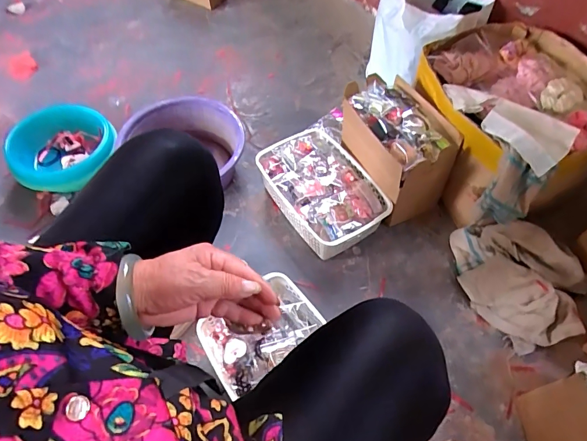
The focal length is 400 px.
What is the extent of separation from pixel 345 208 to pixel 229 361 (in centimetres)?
37.8

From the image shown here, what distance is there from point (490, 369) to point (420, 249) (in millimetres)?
274

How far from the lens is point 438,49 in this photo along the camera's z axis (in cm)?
85.0

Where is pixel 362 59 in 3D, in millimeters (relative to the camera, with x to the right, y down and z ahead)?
(204, -478, 1187)

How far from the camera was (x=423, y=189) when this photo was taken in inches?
32.85

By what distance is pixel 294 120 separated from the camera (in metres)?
1.07

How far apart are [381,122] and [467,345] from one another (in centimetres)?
47.0

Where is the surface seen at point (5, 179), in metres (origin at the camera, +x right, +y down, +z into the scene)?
(-0.739, -0.104, 1.037)

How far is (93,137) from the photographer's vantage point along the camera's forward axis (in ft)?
3.49

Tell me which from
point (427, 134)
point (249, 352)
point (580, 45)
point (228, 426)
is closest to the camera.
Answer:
point (228, 426)

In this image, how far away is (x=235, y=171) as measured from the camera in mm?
1021

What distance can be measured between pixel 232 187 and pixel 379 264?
1.357ft

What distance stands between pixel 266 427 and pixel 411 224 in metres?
0.69

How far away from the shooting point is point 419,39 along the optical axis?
977 mm

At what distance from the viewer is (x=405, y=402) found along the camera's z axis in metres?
0.38

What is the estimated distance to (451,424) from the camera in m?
0.71

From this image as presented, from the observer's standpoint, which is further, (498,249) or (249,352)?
(498,249)

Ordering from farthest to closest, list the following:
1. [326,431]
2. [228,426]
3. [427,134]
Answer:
[427,134], [326,431], [228,426]

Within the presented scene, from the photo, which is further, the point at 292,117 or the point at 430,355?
the point at 292,117

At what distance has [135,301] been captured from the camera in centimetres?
33.2

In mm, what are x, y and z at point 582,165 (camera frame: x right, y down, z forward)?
(550, -104, 751)

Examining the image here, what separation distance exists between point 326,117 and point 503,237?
540mm

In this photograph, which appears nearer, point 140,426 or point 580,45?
point 140,426
